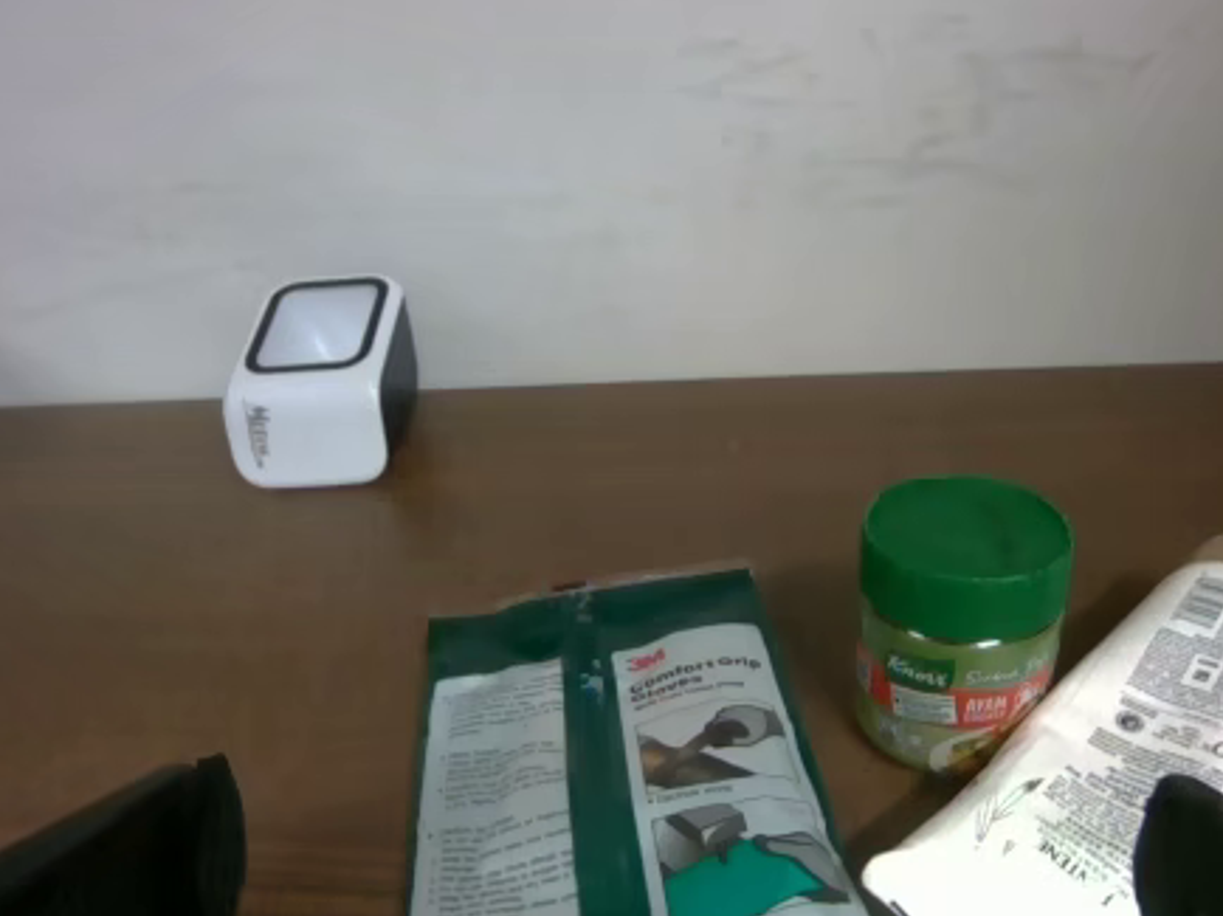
If you widened the canvas to add room next to the green-lidded jar on the side away from the teal packet at x=624, y=846, which edge would you extend, right or left?
right
A caption banner slides in from one edge of the photo. From which edge, bottom or top, must it come to cover the teal packet at x=624, y=846 before the green-lidded jar?
bottom
If I add a logo on one half, which half keeps it off the green-lidded jar, left or right?
left
